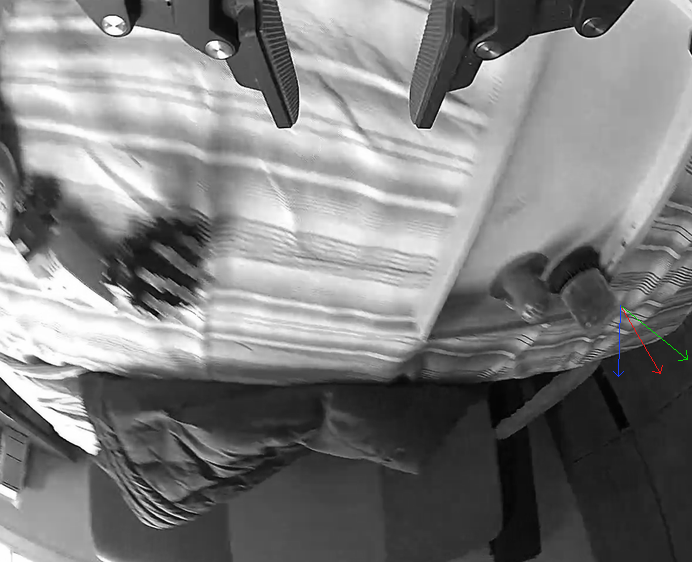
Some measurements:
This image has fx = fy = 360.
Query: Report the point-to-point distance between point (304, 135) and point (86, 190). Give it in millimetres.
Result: 151 mm
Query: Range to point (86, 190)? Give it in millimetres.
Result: 186 mm
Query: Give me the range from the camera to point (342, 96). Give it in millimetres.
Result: 160 mm
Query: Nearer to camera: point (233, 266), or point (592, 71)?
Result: point (592, 71)
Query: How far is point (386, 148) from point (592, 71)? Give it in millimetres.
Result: 139 mm
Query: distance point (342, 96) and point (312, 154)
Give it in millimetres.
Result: 38 mm
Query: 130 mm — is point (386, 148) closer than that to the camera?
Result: no
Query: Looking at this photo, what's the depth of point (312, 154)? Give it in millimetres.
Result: 185 mm
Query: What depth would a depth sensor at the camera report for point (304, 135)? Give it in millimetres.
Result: 176 mm
